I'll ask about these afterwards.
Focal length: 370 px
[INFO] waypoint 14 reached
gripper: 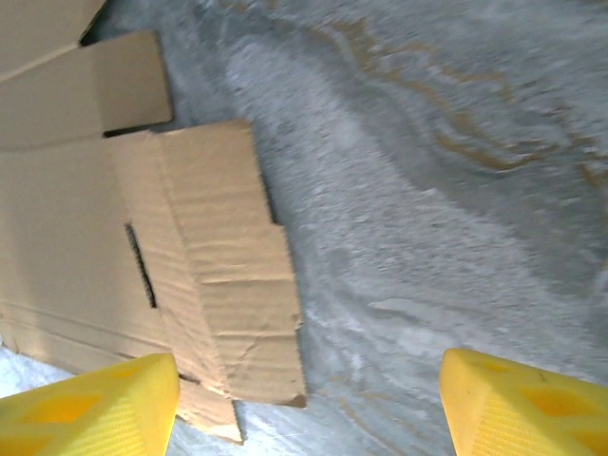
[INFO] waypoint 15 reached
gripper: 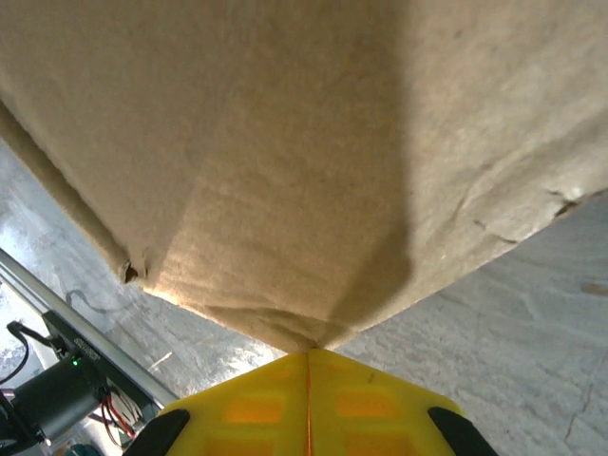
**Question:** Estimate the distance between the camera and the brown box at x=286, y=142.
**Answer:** 8.4 cm

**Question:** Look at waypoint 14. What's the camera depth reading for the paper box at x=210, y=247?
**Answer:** 19.6 cm

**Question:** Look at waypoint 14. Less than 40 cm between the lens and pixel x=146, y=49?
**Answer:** Yes

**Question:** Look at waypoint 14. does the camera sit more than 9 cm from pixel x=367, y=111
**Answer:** Yes

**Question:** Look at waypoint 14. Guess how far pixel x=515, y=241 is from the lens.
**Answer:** 12.7 cm

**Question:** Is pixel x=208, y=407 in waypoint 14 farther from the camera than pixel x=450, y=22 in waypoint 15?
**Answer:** Yes

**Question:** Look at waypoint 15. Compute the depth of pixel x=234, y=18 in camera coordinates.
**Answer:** 7.5 cm

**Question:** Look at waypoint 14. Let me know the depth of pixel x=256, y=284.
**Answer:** 19.1 cm

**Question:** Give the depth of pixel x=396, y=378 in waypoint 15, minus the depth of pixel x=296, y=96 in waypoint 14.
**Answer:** -7.8 cm

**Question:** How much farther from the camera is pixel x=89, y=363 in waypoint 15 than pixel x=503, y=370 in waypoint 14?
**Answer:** 28.5 cm

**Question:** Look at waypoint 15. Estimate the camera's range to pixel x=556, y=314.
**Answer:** 8.2 cm

